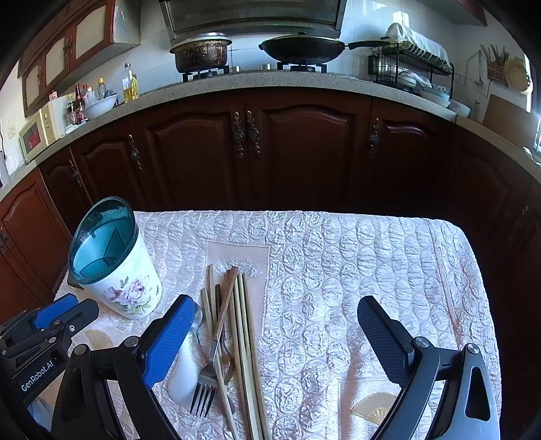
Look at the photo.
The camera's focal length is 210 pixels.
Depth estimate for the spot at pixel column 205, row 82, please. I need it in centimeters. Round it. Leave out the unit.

45

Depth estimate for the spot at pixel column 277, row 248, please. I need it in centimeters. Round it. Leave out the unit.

31

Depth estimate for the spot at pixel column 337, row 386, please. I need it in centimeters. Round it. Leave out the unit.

18

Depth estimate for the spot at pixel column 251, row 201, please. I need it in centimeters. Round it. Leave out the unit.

76

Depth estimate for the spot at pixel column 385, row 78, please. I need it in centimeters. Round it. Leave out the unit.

73

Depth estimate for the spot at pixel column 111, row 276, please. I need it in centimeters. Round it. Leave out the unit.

18

